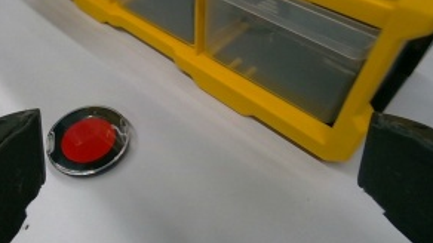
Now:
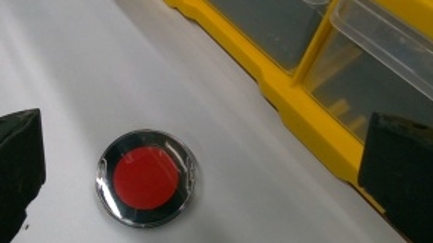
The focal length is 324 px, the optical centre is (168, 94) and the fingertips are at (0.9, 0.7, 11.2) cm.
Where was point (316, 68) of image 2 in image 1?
[209, 34]
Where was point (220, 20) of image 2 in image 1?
[139, 21]
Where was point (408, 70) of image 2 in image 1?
[263, 11]
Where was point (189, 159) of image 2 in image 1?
[122, 122]
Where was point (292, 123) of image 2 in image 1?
[204, 83]
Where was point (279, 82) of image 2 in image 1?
[187, 53]
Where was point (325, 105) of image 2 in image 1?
[226, 64]
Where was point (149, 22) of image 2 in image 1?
[84, 36]
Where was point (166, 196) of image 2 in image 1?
[106, 150]
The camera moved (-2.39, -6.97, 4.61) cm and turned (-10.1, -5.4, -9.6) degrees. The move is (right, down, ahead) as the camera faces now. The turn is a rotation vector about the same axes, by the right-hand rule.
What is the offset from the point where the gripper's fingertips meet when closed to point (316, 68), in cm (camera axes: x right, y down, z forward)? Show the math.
Same point in image 1: (209, 34)
Lens distortion: small
With the camera's turn undone = (209, 34) rotated by (10.1, 5.4, 9.6) degrees = (258, -18)
Parallax in y = -18 - 68 = -86 px
Pixels from centre = -18 - 94 = -112 px
Depth = (focal length * move down - pixels from centre * move ahead) / parallax = (324 * (-6.97) - (-112) * 4.61) / (-86) = (-2258.28 - (-516.32)) / (-86) = -1741.96 / (-86) = 20.3 cm
Right of the camera = (x - centre x) * depth / focal length = (316 - 168) * 20.3 / 324 = 9.3 cm
Down from the camera = (y - centre y) * depth / focal length = (68 - 94) * 20.3 / 324 = -1.6 cm
Offset = (right, down, depth) - fingertips = (9.3, -1.6, 20.3) - (0.9, 0.7, 11.2) = (8.4, -2.3, 9.1) cm
If I closed now, would that point be between the fingertips? no
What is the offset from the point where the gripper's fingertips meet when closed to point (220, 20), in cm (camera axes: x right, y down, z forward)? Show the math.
Same point in image 1: (139, 21)
Lens distortion: small
With the camera's turn undone = (139, 21) rotated by (10.1, 5.4, 9.6) degrees = (187, -43)
Parallax in y = -43 - 20 = -63 px
Pixels from centre = -43 - 94 = -137 px
Depth = (focal length * move down - pixels from centre * move ahead) / parallax = (324 * (-6.97) - (-137) * 4.61) / (-63) = (-2258.28 - (-631.57)) / (-63) = -1626.71 / (-63) = 25.8 cm
Right of the camera = (x - centre x) * depth / focal length = (220 - 168) * 25.8 / 324 = 4.1 cm
Down from the camera = (y - centre y) * depth / focal length = (20 - 94) * 25.8 / 324 = -5.9 cm
Offset = (right, down, depth) - fingertips = (4.1, -5.9, 25.8) - (0.9, 0.7, 11.2) = (3.2, -6.6, 14.6) cm
If I closed now, would that point be between the fingertips? no
